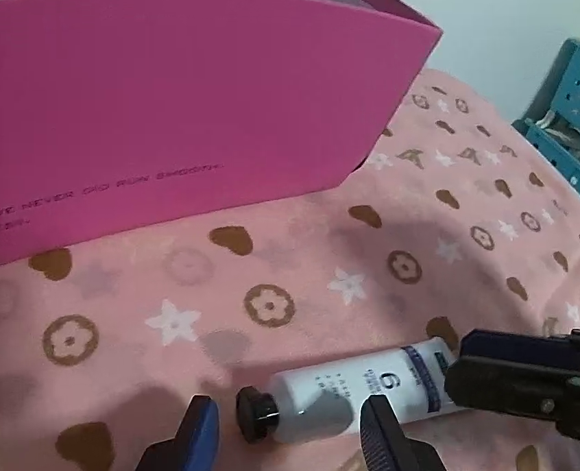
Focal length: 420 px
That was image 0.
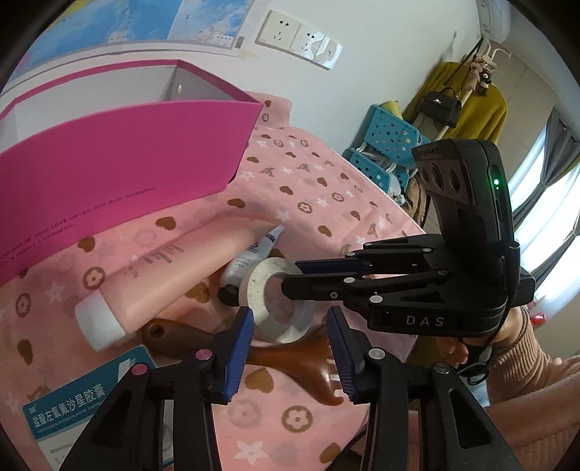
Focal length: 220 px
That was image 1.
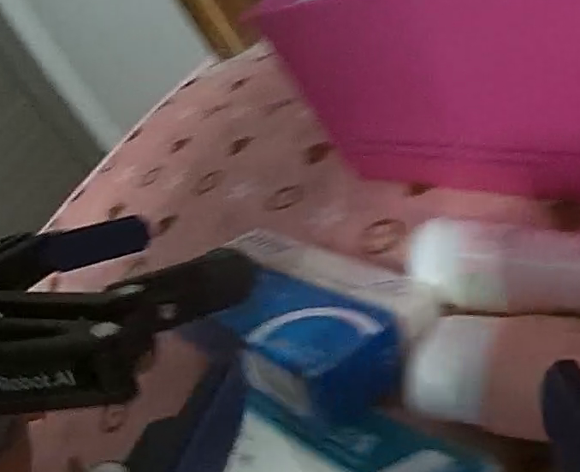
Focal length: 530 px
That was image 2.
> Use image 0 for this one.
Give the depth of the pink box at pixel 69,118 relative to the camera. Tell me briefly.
116 millimeters from the camera.
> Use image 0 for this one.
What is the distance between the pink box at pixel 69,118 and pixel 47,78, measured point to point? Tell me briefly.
About 17 millimeters, straight-line.
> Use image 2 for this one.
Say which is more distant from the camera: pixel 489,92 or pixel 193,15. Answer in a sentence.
Pixel 193,15 is more distant.
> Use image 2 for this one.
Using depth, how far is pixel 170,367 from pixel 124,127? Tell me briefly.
Looks like 1252 millimeters.
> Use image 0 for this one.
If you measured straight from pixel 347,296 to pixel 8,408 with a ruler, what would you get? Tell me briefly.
Looks like 143 millimeters.
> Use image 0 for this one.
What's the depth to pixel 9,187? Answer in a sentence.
It's 120 millimeters away.
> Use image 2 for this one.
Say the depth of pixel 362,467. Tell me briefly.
Approximately 148 millimeters.
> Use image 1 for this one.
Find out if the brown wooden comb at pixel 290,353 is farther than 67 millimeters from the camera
yes
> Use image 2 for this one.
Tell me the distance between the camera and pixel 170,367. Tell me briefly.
Looks like 252 millimeters.
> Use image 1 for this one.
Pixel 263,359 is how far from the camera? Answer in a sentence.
That's 132 millimeters.
